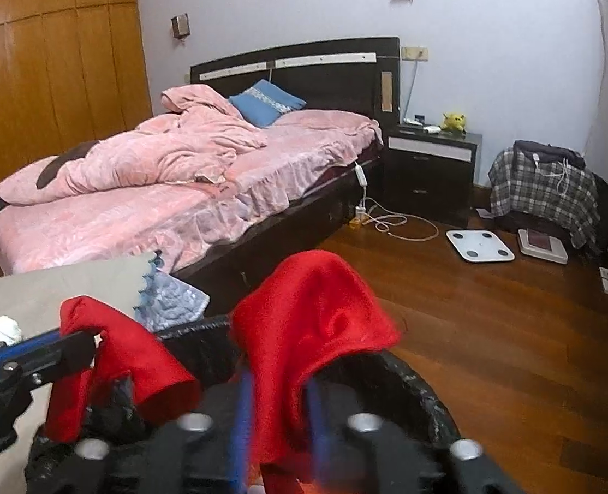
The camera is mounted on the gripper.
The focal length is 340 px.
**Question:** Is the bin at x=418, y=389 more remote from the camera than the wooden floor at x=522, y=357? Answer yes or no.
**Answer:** no

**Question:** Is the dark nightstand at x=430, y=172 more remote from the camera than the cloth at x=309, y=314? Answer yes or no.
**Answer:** yes

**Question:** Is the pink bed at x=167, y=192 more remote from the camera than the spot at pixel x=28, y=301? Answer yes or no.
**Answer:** yes

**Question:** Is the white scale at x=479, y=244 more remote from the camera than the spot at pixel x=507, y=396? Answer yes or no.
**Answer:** yes

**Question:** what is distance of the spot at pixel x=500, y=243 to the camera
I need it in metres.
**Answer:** ~1.473 metres

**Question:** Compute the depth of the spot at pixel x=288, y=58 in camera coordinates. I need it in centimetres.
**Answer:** ~213.9 centimetres

